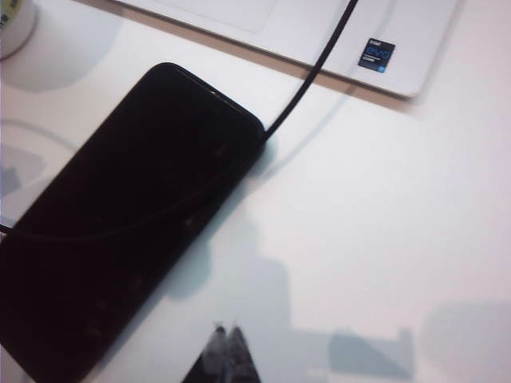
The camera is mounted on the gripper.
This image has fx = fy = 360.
how do i move the hand so it points straight at the black phone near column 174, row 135, left/right and up/down Go 38 millimetres to the left and 7 millimetres up.
How far forward, along the gripper's axis, is the black phone from the tips of the jaws? It's 114 millimetres.
